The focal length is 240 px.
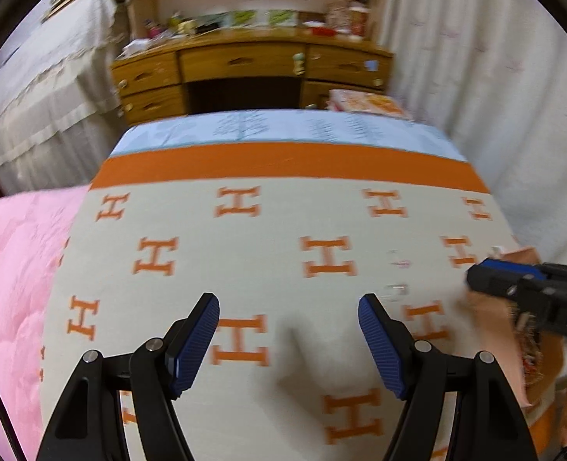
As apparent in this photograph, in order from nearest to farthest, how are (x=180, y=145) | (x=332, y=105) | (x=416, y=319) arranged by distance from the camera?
1. (x=416, y=319)
2. (x=180, y=145)
3. (x=332, y=105)

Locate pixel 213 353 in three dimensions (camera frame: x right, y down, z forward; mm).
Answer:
(-57, 99, 169)

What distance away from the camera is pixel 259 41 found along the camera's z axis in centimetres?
67.3

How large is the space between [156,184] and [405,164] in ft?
1.164

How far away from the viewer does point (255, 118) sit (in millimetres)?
377

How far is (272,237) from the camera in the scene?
236mm

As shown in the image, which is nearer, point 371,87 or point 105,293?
point 105,293

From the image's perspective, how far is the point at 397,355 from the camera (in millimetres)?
65

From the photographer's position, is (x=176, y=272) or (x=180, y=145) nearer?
(x=176, y=272)

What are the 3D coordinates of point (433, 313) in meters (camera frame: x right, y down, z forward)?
(0.147, 0.080, 0.190)

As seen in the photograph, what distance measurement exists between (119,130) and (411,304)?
1319mm

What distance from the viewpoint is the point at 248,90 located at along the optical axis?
0.854 meters

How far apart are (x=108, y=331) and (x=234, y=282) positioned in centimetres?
14.0

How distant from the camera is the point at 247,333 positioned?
0.181 metres

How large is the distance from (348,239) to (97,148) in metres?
1.212

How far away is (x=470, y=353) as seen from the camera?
0.161 meters

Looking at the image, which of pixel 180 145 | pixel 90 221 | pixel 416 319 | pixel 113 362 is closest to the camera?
pixel 113 362

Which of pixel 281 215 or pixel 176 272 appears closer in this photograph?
pixel 176 272

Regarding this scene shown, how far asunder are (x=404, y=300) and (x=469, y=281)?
8.2 centimetres

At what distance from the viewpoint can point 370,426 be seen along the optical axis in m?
0.133

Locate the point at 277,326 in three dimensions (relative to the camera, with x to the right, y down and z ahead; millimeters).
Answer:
(-5, 79, 185)

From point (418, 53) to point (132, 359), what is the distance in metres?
1.007

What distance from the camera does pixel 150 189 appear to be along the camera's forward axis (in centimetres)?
27.3
